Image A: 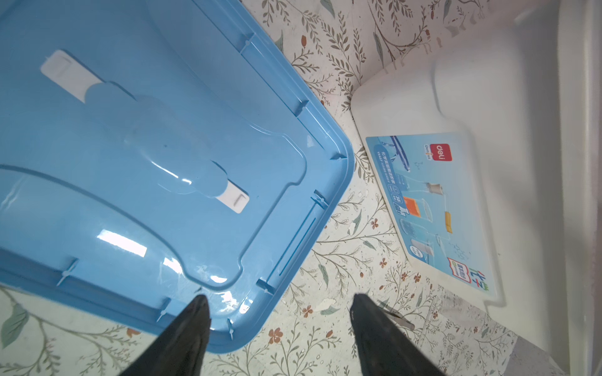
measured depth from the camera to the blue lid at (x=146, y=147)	16.6cm
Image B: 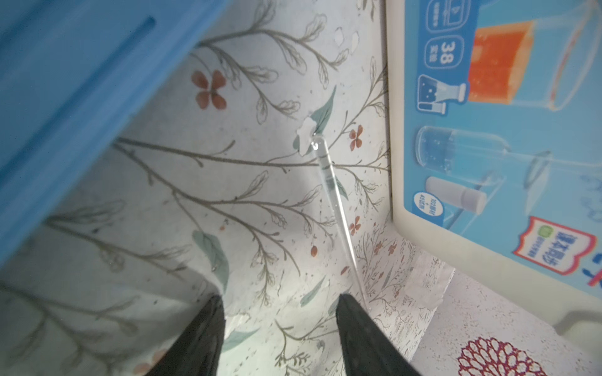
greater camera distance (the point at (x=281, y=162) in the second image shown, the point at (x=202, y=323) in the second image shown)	The point at (x=281, y=162) in the second image shown
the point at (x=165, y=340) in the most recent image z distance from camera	8.6cm
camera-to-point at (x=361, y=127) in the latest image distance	12.5cm
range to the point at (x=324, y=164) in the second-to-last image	24.1cm
